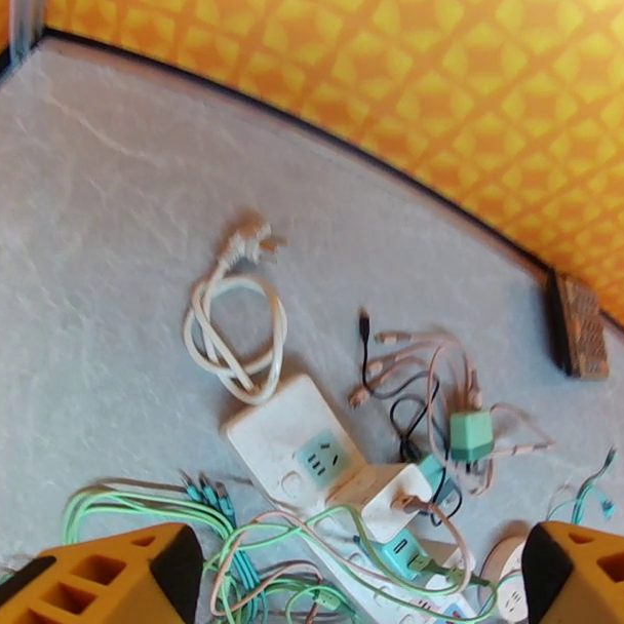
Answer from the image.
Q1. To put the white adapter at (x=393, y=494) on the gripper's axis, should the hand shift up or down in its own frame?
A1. down

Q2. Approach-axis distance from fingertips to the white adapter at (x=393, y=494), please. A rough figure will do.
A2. 13 cm

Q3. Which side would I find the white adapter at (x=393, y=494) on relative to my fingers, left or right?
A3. right

